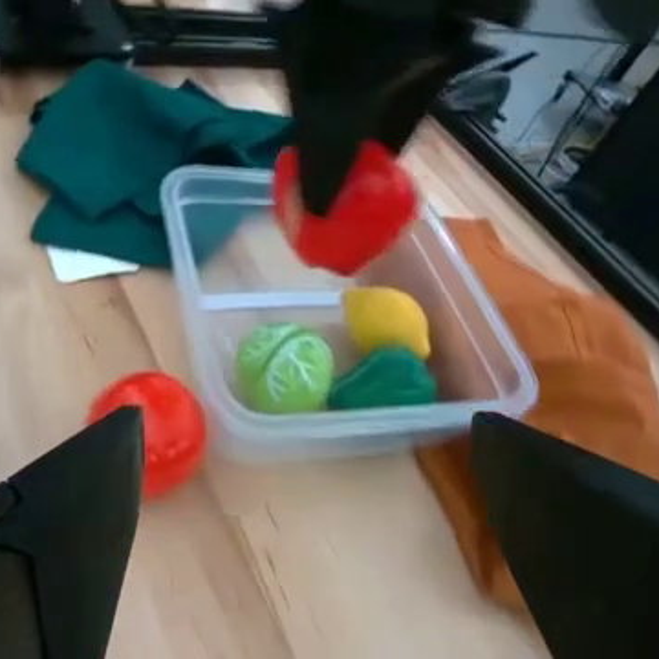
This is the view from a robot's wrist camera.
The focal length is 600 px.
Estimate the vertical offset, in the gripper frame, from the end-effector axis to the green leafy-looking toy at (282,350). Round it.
Down by 2in.
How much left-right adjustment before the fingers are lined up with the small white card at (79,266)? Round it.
Left by 4in.
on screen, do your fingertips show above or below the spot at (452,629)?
Above.
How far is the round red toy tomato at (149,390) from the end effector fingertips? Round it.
6in.
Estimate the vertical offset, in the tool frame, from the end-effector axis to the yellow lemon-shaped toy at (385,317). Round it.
Down by 2in.
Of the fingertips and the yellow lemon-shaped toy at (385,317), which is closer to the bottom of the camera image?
The fingertips.
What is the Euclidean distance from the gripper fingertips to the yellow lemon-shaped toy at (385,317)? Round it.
9in.
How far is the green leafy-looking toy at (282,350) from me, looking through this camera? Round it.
12in.
